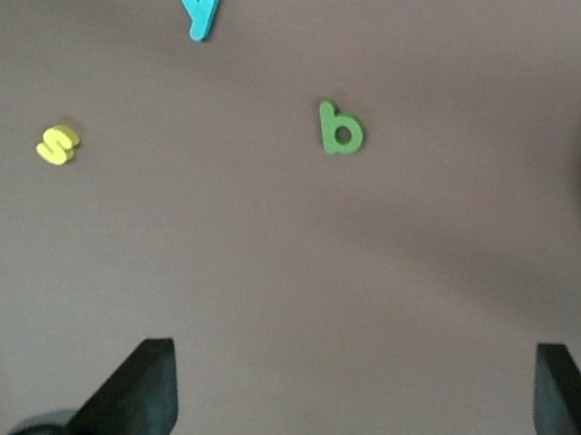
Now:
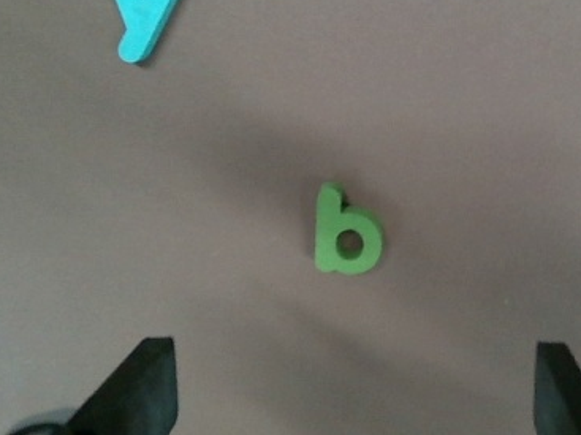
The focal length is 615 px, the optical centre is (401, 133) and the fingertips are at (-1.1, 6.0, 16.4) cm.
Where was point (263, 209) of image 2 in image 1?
[289, 120]
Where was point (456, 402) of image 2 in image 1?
[422, 228]
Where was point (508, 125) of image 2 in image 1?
[431, 50]
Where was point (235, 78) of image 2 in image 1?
[260, 41]
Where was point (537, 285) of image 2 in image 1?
[463, 149]
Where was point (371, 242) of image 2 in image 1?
[356, 132]
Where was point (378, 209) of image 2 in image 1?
[358, 111]
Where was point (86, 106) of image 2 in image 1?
[175, 70]
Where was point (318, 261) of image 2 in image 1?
[326, 148]
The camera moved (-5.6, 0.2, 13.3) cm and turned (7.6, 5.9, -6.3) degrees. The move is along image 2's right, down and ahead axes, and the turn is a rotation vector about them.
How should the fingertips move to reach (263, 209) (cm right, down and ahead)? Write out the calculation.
In image 1: (289, 120)
Lens distortion: small
Without the rotation = (289, 120) rotated by (-7.6, -5.9, 6.3) degrees = (219, 186)
Shift in x = 219 - 263 = -44 px
Pixels from centre = 219 - 401 = -182 px
Depth = (focal length × move right - pixels from centre × move ahead) / shift = (615 × (-5.6) - (-182) × 13.3) / (-44) = (-3444 - (-2420.6)) / (-44) = -1023.4 / (-44) = 23.3 cm
Right of the camera = (x - centre x) × depth / focal length = (263 - 401) × 23.3 / 615 = -5.2 cm
Down from the camera = (y - centre y) × depth / focal length = (209 - 133) × 23.3 / 615 = 2.9 cm
Offset = (right, down, depth) - fingertips = (-5.2, 2.9, 23.3) - (-1.1, 6.0, 16.4) = (-4.1, -3.1, 6.9) cm
Would the fingertips close on that exact spot? no
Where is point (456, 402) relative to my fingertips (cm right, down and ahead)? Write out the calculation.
In image 1: (422, 228)
Lens distortion: small
Without the rotation = (422, 228) rotated by (-7.6, -5.9, 6.3) degrees = (343, 312)
Shift in x = 343 - 456 = -113 px
Pixels from centre = 343 - 401 = -58 px
Depth = (focal length × move right - pixels from centre × move ahead) / shift = (615 × (-5.6) - (-58) × 13.3) / (-113) = (-3444 - (-771.4)) / (-113) = -2672.6 / (-113) = 23.7 cm
Right of the camera = (x - centre x) × depth / focal length = (456 - 401) × 23.7 / 615 = 2.1 cm
Down from the camera = (y - centre y) × depth / focal length = (402 - 133) × 23.7 / 615 = 10.4 cm
Offset = (right, down, depth) - fingertips = (2.1, 10.4, 23.7) - (-1.1, 6.0, 16.4) = (3.2, 4.4, 7.3) cm
Would the fingertips close on that exact spot? no
